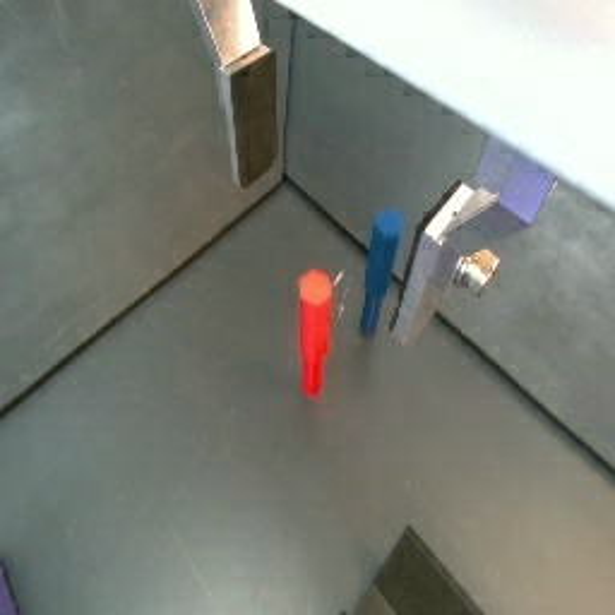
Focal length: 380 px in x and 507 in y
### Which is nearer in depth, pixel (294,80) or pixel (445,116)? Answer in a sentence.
Pixel (294,80) and pixel (445,116) differ in depth, and the closer of them is pixel (445,116).

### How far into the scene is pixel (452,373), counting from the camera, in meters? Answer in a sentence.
From the lens, pixel (452,373) is about 0.332 meters away.

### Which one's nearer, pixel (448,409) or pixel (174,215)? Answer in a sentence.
For pixel (448,409) versus pixel (174,215), closer to the camera is pixel (448,409).

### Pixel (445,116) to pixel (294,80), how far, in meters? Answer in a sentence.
Pixel (445,116) and pixel (294,80) sit about 0.179 meters from each other.

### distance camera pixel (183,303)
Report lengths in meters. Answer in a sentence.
The range from the camera to pixel (183,303) is 0.365 meters.

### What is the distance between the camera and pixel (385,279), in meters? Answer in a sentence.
From the lens, pixel (385,279) is about 0.299 meters away.

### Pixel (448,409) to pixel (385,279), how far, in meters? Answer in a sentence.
distance from pixel (448,409) to pixel (385,279) is roughly 0.100 meters

